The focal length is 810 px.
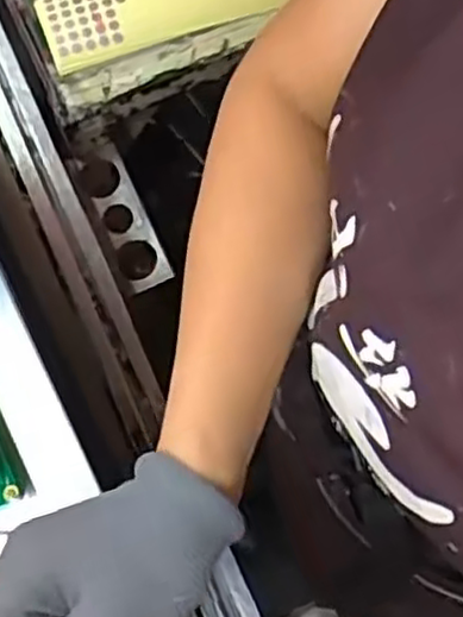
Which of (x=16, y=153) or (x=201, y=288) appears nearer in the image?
(x=201, y=288)

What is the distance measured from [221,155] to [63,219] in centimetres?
35.8

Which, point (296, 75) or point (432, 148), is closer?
point (432, 148)

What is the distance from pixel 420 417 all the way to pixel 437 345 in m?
0.032

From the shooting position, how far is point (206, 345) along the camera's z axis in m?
0.372

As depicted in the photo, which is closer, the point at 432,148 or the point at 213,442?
the point at 432,148

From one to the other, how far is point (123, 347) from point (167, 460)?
34.8 cm

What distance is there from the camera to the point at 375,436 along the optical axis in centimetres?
34.0

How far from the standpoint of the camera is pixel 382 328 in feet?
0.968

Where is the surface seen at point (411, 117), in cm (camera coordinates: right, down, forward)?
(6.2, -6.6, 28.4)

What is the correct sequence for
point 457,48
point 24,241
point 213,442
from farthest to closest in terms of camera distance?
point 24,241
point 213,442
point 457,48

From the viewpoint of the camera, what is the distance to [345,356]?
13.12 inches

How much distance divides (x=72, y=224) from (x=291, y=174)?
38.8 cm

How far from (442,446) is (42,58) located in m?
0.596

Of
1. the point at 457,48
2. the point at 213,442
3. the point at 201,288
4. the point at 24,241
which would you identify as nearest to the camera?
the point at 457,48

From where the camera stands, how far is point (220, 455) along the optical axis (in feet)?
1.159

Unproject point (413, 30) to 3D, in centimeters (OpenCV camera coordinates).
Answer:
(6.3, -9.8, 28.6)

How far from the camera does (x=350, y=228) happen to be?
1.010ft

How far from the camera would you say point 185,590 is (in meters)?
0.335

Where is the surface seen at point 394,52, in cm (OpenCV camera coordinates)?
(5.9, -9.3, 29.8)

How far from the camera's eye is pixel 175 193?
46.87 inches

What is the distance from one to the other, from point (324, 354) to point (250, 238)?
0.064m

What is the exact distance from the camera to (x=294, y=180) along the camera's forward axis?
37.7 centimetres
